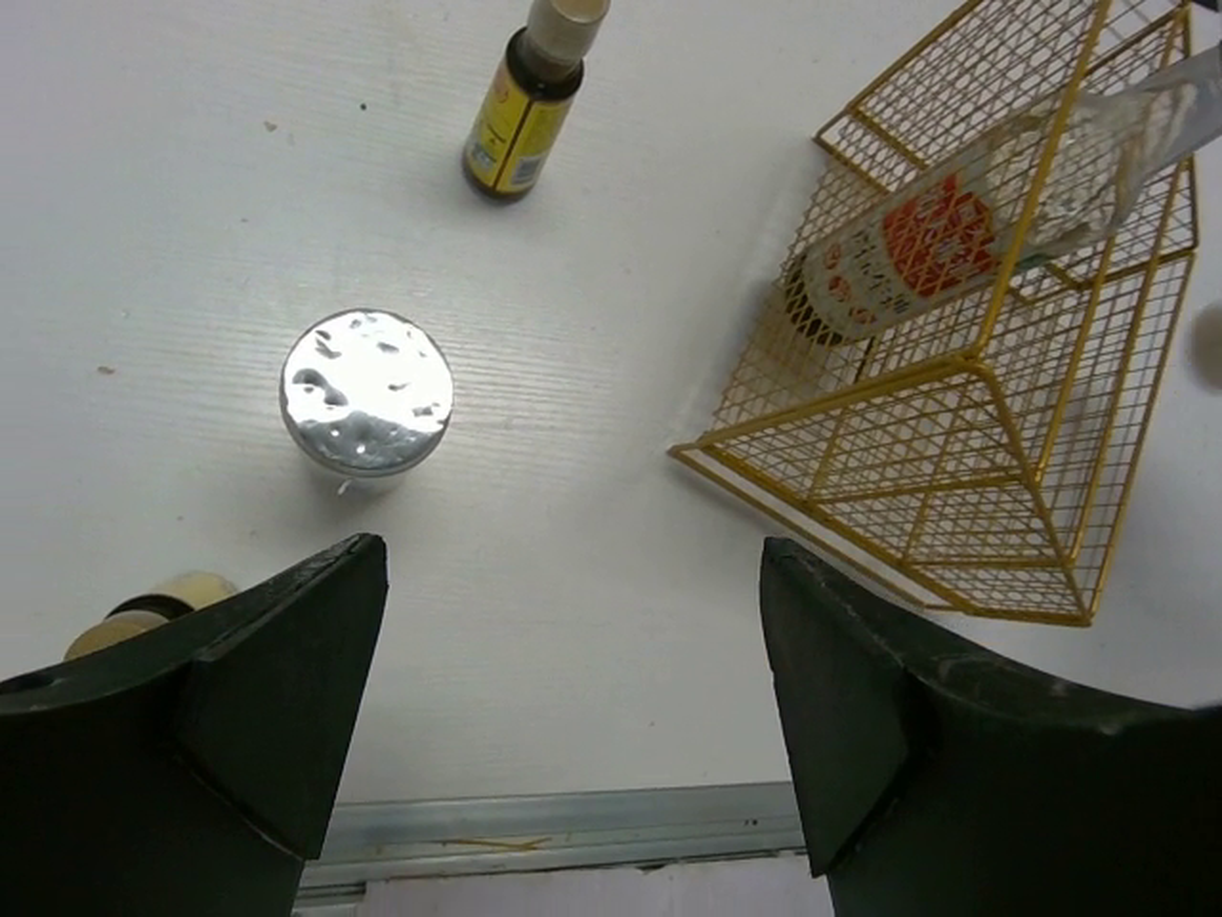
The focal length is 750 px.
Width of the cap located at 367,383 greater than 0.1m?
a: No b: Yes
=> a
